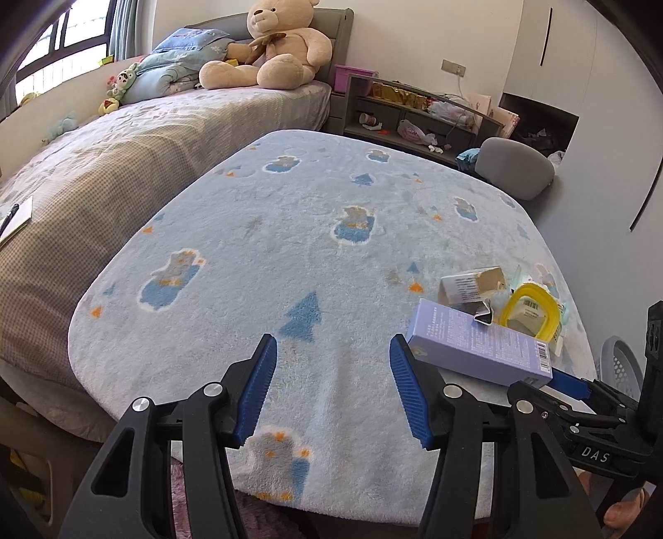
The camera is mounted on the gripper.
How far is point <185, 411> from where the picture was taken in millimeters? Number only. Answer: 62
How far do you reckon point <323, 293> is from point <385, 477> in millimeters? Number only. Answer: 169
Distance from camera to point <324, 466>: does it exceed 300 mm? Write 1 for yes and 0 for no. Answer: 0
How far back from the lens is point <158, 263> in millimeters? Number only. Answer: 233
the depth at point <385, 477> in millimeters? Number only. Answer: 137
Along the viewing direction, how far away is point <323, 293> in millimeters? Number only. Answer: 240
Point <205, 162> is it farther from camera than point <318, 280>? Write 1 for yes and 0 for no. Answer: 1
